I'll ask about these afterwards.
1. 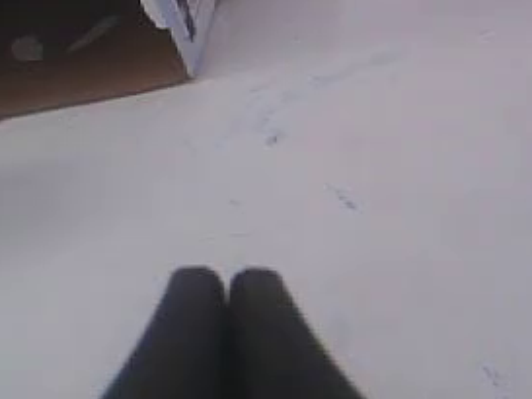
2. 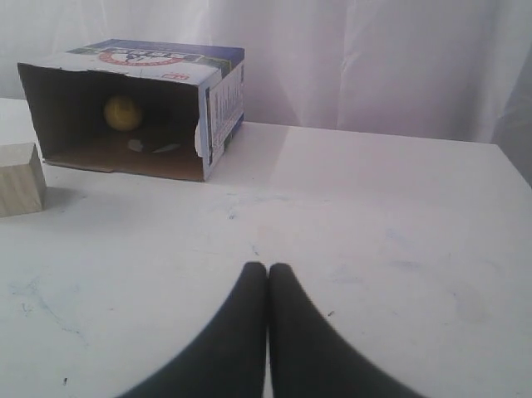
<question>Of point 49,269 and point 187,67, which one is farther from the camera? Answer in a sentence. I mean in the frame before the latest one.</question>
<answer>Point 187,67 sits farther back.</answer>
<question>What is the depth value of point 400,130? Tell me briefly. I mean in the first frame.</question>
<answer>Approximately 45.6 cm.</answer>
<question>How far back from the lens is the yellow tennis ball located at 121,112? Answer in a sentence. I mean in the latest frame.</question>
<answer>It's about 66.4 cm away.</answer>
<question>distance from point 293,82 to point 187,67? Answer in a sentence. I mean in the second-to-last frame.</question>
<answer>That's roughly 6.8 cm.</answer>
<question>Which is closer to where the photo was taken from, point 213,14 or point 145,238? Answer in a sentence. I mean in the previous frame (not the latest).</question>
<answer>Point 145,238 is closer.</answer>
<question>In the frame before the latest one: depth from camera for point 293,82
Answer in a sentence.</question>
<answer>Point 293,82 sits about 51.6 cm away.</answer>
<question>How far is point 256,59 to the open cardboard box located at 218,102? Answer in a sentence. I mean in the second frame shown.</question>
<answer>That's roughly 22.7 cm.</answer>
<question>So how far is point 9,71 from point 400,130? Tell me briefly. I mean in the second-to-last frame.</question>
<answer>Estimated: 29.2 cm.</answer>
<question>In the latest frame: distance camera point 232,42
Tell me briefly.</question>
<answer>74.3 cm or so.</answer>
